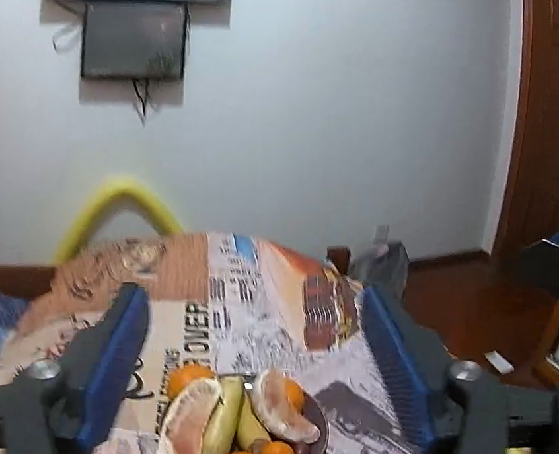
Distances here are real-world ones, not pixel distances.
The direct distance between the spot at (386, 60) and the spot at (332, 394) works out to 164 cm.
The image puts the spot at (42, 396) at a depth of 7 cm.
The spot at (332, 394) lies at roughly 51 cm from the camera.
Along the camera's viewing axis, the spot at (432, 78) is 187 cm out.
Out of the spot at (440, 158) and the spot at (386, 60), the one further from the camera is the spot at (440, 158).
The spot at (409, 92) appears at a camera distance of 185 cm.
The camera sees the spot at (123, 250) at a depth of 84 cm.
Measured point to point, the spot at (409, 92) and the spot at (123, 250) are 157 cm apart.
